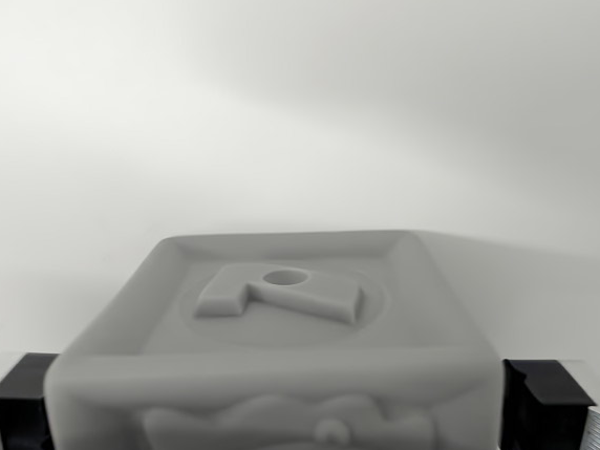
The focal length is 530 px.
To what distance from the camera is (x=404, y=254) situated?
0.110 meters

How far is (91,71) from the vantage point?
104 millimetres

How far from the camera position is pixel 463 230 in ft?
0.366

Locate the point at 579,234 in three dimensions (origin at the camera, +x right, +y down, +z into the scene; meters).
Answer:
(0.059, 0.002, 0.112)

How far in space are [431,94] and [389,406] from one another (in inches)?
2.42

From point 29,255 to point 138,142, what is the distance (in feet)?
0.114

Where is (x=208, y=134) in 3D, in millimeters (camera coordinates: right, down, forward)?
(-18, -18, 107)

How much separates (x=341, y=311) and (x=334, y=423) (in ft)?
0.066

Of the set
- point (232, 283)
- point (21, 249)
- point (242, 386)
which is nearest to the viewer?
point (242, 386)

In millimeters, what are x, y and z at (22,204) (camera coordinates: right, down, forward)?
(-57, -4, 111)

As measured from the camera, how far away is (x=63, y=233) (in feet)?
0.368

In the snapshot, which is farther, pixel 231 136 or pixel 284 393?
pixel 231 136

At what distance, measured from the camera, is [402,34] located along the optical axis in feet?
0.333

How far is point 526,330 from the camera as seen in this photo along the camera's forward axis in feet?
0.386

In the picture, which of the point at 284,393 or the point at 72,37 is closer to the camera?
the point at 284,393

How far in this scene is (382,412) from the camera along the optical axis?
71mm

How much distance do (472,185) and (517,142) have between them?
0.012 meters

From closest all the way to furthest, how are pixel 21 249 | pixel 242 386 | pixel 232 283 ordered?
pixel 242 386 → pixel 232 283 → pixel 21 249

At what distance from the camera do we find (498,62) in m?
0.103

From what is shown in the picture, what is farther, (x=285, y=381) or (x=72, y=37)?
(x=72, y=37)

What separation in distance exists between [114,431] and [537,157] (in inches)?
3.58

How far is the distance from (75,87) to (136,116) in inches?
0.50

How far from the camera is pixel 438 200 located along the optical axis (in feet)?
0.361
